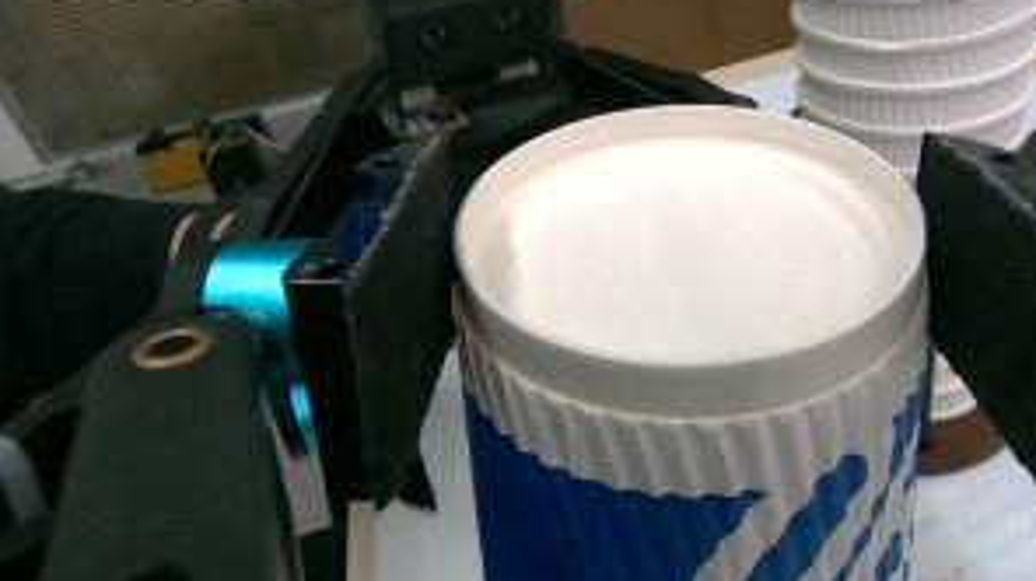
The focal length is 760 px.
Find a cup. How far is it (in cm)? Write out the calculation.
Pixel: (691, 239)
Endpoints: (463, 378), (918, 378)
Size in the image = 918 - 463 = 455 px
Actual size ≈ 5.4 cm
Distance from the camera = focal length · actual size / size in the image = 760 · 5.4 / 455 = 9.0 cm
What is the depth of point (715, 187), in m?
0.10
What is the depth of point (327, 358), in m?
0.07
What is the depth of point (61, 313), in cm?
32.3
